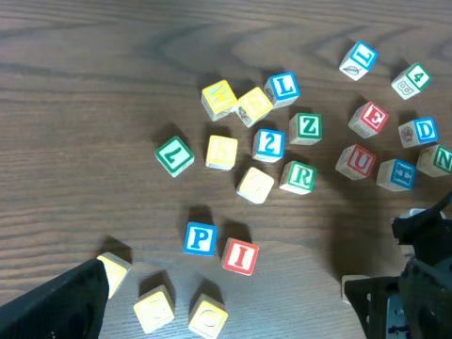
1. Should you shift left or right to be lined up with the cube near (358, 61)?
right
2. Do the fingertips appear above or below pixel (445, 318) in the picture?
above
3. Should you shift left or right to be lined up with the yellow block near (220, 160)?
left
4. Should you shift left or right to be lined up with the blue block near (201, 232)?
left
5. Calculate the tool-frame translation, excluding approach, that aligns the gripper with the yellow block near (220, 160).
left by 3.2 centimeters / down by 6.3 centimeters
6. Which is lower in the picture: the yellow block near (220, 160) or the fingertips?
the fingertips
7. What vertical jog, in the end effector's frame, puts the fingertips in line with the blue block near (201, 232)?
down by 12.2 centimeters
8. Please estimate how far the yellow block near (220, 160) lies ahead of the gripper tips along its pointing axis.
roughly 22.7 centimeters
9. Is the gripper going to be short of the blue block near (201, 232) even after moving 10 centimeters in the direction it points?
yes
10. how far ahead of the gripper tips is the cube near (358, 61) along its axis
roughly 33.0 centimeters
